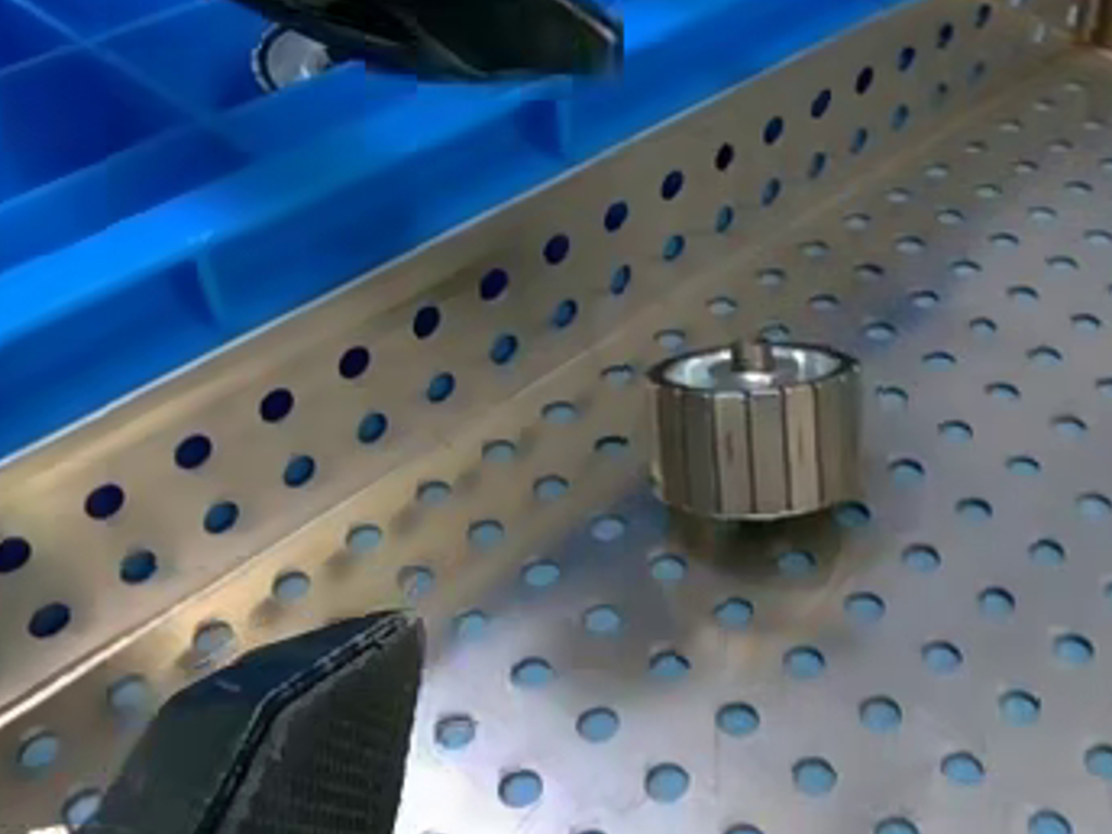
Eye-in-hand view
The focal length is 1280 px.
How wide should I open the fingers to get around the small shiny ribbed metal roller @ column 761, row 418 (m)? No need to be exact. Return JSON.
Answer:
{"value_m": 0.03}
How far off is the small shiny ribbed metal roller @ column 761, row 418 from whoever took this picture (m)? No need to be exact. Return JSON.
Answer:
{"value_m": 0.20}
